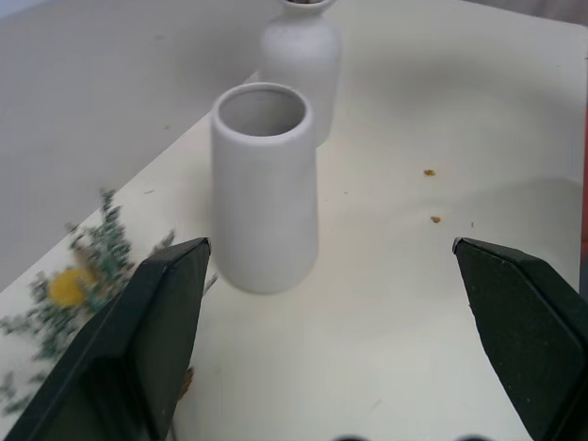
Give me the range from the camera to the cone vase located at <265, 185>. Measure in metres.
0.204 m
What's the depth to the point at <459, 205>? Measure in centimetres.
34.5 cm
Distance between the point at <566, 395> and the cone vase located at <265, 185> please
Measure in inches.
6.4 in
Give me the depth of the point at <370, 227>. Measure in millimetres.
326 mm
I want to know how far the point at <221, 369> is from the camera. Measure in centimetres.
24.7 cm
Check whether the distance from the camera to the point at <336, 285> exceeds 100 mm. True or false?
true
